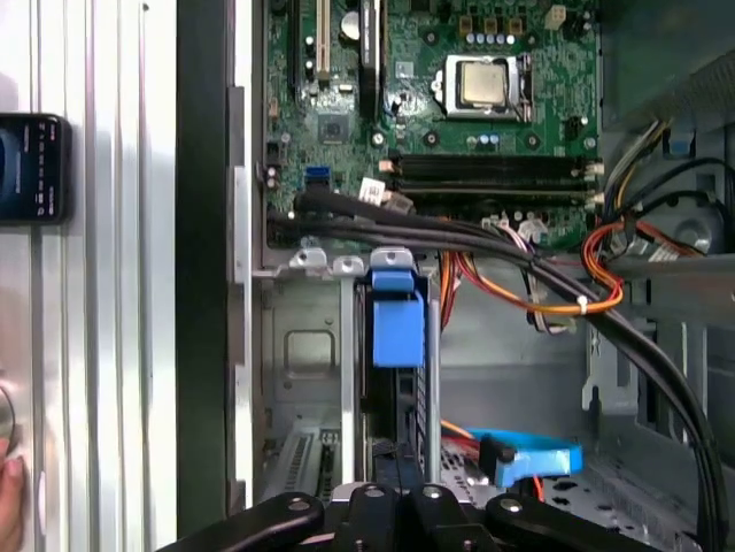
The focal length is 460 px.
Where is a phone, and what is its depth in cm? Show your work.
Pixel: (29, 167)
Edges: (36, 114), (36, 222)
Size in pixels = 222 - 114 = 108 px
True size ~ 7.7 cm
Distance = focal length * true size / size in pixels = 460 * 7.7 / 108 = 32.8 cm
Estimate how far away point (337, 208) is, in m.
0.260
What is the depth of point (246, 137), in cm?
17.6
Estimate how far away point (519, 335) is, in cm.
34.9
